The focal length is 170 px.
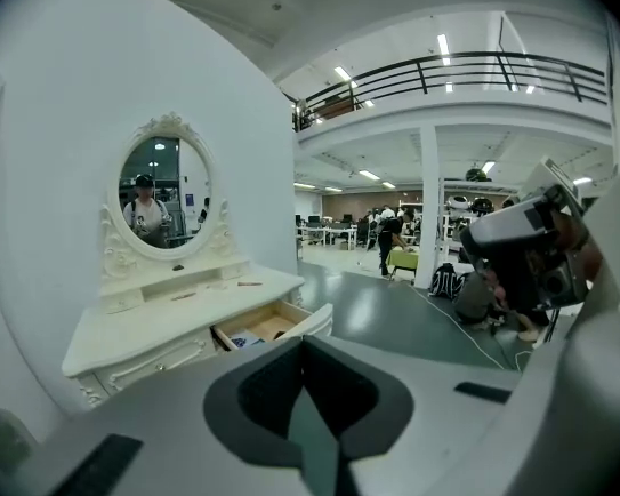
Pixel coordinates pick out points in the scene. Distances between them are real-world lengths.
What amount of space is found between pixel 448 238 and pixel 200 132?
318.0 cm

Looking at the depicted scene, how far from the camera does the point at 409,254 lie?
9.976 ft

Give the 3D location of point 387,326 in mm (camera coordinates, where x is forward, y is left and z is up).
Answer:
(1611, -805, -798)

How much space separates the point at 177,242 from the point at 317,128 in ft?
11.21

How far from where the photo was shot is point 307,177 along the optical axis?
15.745ft

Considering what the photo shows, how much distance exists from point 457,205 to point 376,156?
260.1 centimetres

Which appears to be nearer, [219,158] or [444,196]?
[219,158]

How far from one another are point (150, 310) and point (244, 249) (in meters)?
0.63

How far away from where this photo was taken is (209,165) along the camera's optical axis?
0.78 m

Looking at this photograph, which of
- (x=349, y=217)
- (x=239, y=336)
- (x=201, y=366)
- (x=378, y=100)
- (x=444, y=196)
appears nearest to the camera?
(x=201, y=366)

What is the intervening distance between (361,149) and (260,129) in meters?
3.30

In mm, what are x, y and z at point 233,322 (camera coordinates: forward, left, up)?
(621, 305, -302)

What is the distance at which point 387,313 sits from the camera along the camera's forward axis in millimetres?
1847

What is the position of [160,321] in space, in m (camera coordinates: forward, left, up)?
(0.432, 0.496, -0.246)

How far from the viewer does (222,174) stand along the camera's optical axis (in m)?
0.85

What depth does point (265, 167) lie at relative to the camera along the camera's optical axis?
3.615ft

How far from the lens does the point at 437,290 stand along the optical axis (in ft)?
6.59

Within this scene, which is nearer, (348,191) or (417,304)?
(417,304)

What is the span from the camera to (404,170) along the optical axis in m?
4.50

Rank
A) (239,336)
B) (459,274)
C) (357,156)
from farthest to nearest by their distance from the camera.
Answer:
(357,156)
(459,274)
(239,336)

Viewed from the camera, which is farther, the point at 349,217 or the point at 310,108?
the point at 349,217

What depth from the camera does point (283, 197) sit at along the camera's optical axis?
1271mm

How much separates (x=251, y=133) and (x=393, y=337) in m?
2.01
